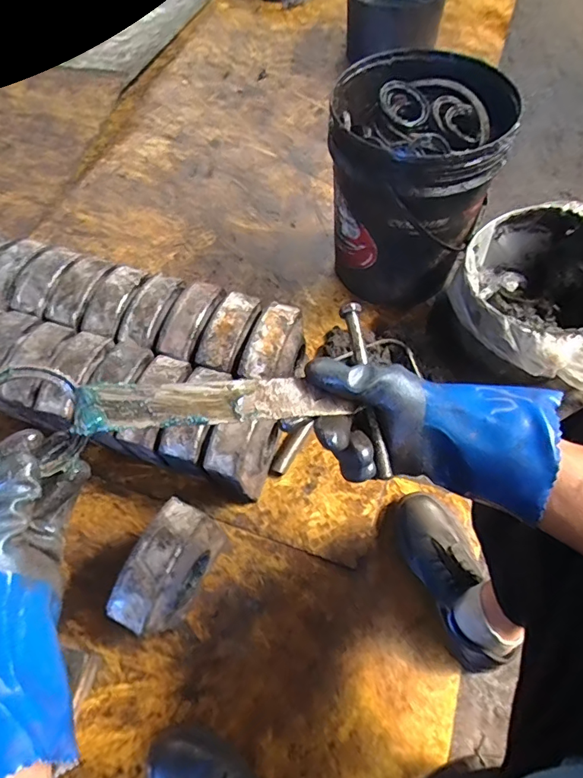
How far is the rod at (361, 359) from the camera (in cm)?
40.6
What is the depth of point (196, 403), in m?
0.376
